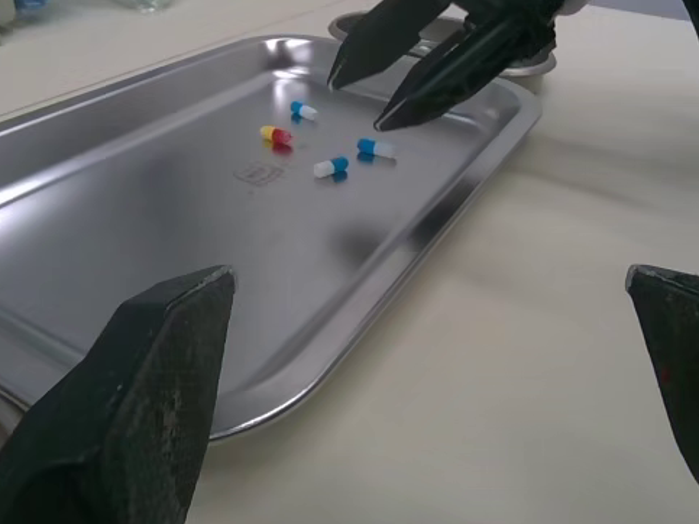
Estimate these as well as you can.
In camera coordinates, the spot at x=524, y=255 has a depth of 24.3 cm.
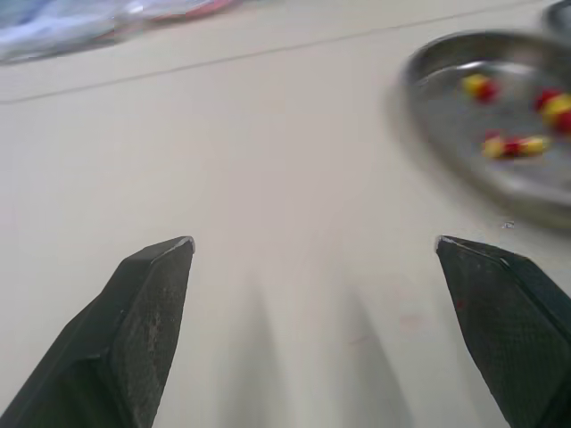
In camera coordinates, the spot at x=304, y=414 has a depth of 12.6 cm.
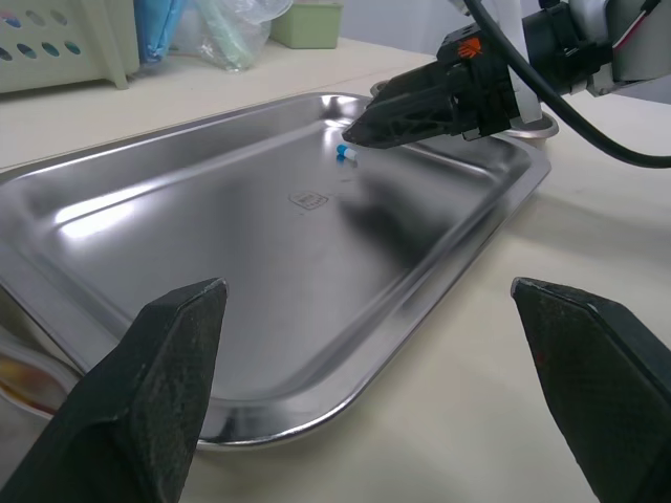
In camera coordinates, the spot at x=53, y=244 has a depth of 20.4 cm.
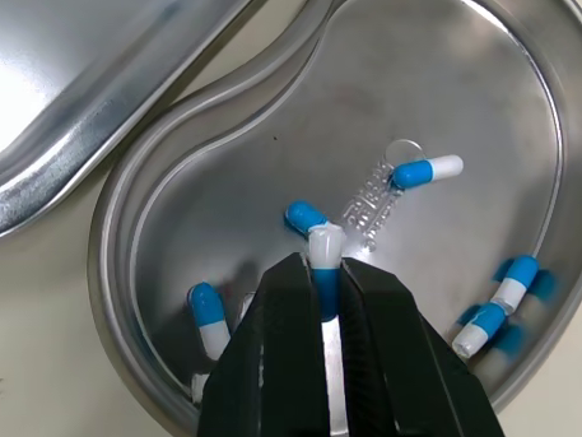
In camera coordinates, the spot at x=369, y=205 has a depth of 15.6 cm.
